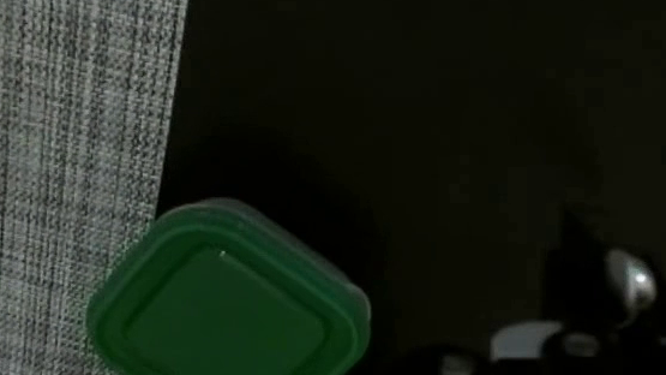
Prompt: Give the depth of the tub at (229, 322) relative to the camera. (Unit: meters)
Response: 0.329 meters from the camera.

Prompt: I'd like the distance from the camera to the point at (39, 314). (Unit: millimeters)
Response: Roughly 377 millimeters.

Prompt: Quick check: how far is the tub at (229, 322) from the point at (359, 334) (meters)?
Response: 0.048 meters or so.

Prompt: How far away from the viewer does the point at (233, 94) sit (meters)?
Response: Depth: 0.321 meters.

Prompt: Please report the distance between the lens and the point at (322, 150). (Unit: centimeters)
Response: It's about 32.7 centimeters away.

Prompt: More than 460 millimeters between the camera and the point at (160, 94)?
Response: No.

